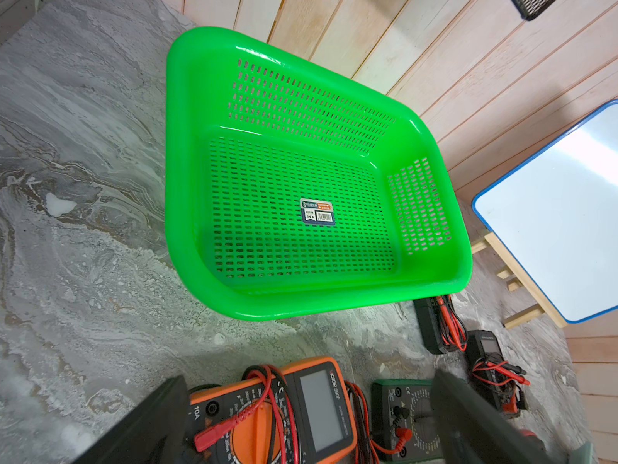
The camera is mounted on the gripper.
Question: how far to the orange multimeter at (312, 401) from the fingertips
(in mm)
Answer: About 168 mm from the orange multimeter at (312, 401).

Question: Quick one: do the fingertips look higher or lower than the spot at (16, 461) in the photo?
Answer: The fingertips are higher in the photo.

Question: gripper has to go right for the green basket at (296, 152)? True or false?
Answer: False

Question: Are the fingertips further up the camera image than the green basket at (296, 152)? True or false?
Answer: False.

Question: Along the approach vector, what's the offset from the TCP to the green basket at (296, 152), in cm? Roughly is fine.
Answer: Roughly 33 cm ahead of the tips.

